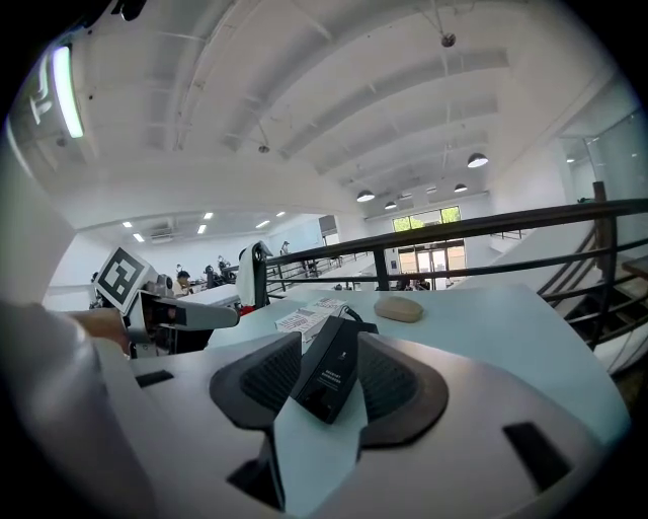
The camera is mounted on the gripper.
1. Camera-to-phone near (333, 373) range (m)?
0.23
2. The phone near (333, 373) from point (280, 129), distance (m)?
4.05
3. In three-dimensional space, how far apart are point (243, 209) and point (210, 161) (m)?
1.39
4. Measure how far point (320, 122) and point (253, 139) are from each other. [m]
1.51
5. Okay, how far behind point (346, 337) does point (280, 129) sit (m)?
2.42
